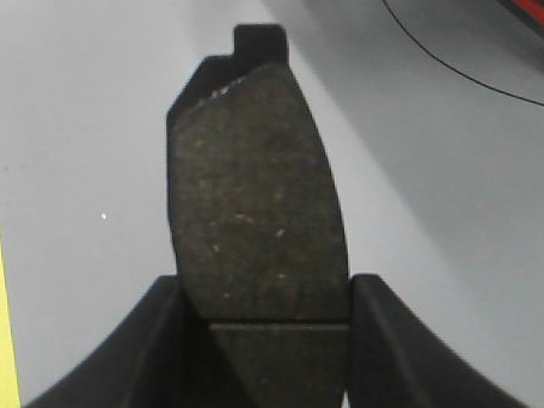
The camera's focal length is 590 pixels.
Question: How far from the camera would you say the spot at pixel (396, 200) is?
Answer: 1.53 m

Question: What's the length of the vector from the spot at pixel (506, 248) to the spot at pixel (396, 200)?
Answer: 0.29 m

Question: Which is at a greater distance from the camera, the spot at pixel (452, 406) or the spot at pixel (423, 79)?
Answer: The spot at pixel (423, 79)

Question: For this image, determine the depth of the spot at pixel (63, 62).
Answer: 1.74 m

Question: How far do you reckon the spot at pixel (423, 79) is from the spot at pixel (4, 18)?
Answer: 1.37 m

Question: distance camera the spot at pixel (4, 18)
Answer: 1.86 m

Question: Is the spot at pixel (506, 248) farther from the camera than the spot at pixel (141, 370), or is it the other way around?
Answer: The spot at pixel (506, 248)

